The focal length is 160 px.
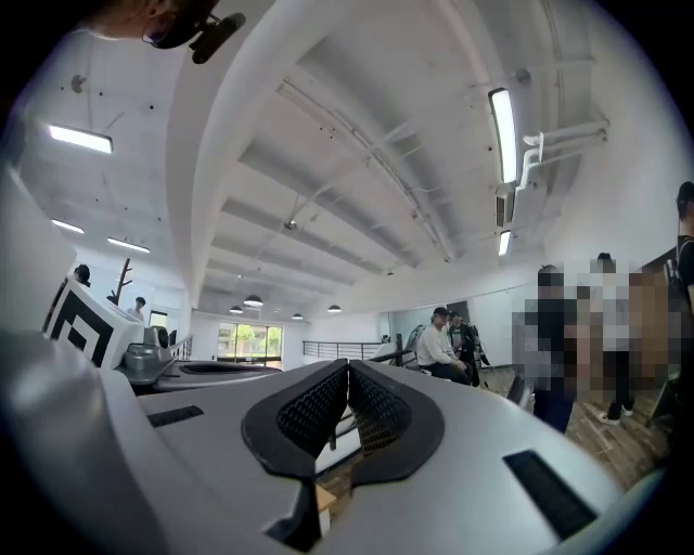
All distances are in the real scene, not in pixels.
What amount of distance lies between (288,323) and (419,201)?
603.8cm

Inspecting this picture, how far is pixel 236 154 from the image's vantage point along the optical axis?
1.568 meters

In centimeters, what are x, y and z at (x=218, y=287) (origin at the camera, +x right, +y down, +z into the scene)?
(-521.9, 28.7, 556.3)

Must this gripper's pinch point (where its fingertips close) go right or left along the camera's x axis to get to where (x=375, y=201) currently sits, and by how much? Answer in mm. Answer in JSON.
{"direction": "right", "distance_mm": 513}

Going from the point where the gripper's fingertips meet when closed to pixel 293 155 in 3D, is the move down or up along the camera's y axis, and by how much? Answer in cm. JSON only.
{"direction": "up", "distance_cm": 182.4}

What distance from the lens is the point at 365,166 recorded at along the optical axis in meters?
1.957

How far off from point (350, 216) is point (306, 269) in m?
2.796

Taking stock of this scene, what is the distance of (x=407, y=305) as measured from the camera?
557.4 centimetres

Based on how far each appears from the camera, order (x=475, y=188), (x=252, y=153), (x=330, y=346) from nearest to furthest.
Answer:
(x=252, y=153) < (x=475, y=188) < (x=330, y=346)

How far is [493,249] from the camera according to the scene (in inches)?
151.66

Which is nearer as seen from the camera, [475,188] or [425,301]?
[475,188]

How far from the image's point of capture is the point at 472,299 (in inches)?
164.71

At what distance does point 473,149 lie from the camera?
1496mm

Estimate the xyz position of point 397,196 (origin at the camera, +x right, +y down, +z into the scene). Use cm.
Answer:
(81.9, -139.6, 247.4)

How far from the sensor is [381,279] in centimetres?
645.1

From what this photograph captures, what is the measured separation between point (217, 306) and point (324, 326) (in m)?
4.432

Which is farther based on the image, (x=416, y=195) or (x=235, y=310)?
(x=235, y=310)

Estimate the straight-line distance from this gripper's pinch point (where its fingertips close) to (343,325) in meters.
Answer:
6.134

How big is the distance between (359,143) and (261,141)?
1.301m

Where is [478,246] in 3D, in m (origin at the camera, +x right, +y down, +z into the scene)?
(3.942, -1.030, 4.104)

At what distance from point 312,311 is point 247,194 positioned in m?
4.946

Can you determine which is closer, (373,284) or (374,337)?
(374,337)

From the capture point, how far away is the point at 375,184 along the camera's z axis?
94.77 inches

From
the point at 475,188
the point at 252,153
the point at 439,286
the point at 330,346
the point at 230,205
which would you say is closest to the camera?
the point at 252,153

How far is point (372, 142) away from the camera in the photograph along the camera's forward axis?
5.221 ft

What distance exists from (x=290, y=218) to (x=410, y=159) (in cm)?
191.8

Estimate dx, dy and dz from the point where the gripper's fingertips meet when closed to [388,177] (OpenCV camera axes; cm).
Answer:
(57.1, -149.2, 190.4)
